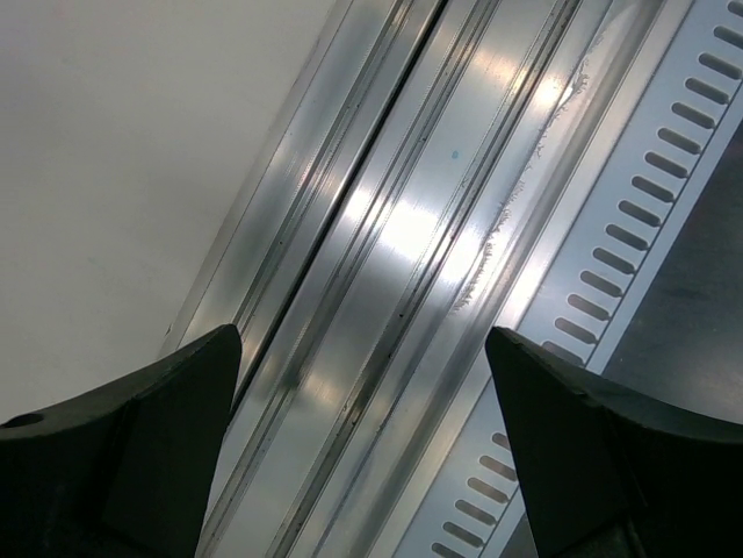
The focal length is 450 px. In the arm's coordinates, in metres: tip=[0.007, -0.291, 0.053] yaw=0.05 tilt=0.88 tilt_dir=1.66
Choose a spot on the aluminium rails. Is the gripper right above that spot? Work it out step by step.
Aluminium rails: pixel (395, 233)
Where the gripper would land: (372, 330)
Offset right in the image ≈ 0.009 m
Offset up in the image ≈ 0.041 m
Image right, in the arm's axes = (cos(yaw), sin(yaw)) = (cos(0.05), sin(0.05)) = (0.999, 0.050)
Image up, in the arm's axes = (-sin(yaw), cos(yaw)) = (-0.050, 0.999)
Move = offset right * image right + offset up * image up = 0.009 * (0.999, 0.050) + 0.041 * (-0.050, 0.999) = (0.007, 0.041) m
New position = tip + move = (0.007, -0.291) + (0.007, 0.041) = (0.014, -0.250) m
Length of the move = sqrt(0.007^2 + 0.041^2) = 0.042 m
Lined up (within 0.02 m)? 0.042 >= 0.02, so no
